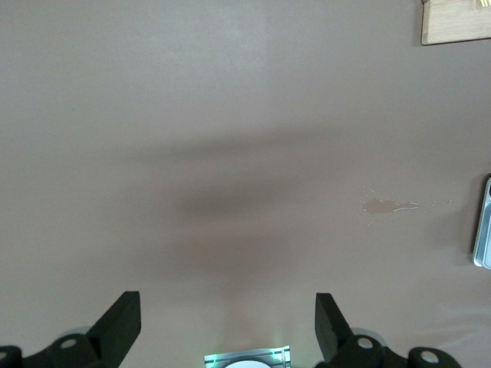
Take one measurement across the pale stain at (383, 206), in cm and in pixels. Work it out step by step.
Real size ≈ 11.5 cm
Endpoints: (362, 206), (419, 206)
Apparent size = 419 - 362 = 57 px
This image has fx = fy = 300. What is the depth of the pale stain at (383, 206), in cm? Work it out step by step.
Depth = focal length × real size / apparent size = 300 × 11.5 / 57 = 60.5 cm
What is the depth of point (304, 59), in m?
0.476
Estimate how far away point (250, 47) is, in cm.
46.4
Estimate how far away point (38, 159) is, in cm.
49.6
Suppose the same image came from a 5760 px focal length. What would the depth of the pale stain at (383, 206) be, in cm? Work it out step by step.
Depth = focal length × real size / apparent size = 5760 × 11.5 / 57 = 1162.1 cm
